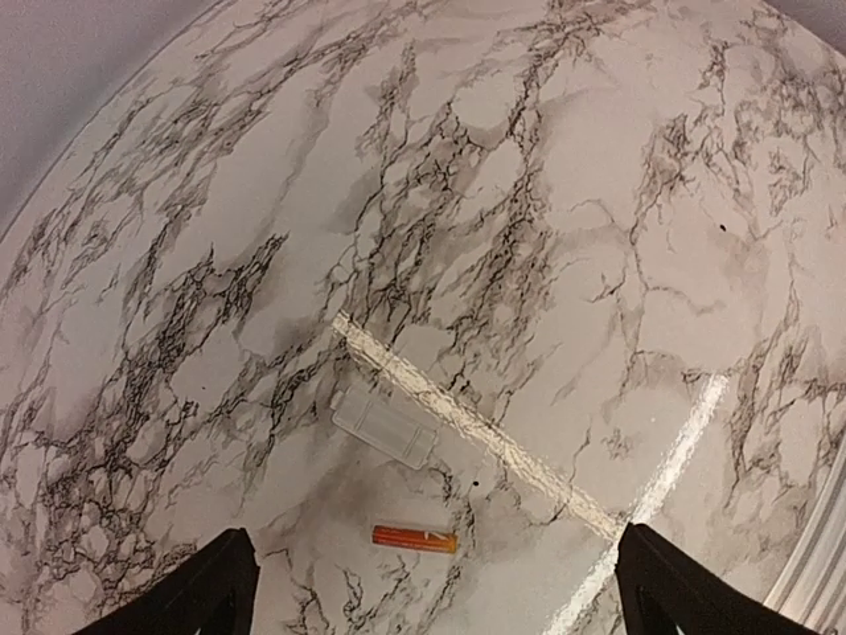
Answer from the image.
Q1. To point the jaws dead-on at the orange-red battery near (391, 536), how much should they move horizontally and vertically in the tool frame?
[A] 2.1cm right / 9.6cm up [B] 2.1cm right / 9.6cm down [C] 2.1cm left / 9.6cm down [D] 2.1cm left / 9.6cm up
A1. [C]

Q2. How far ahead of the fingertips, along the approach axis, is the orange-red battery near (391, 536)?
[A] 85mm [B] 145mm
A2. [A]

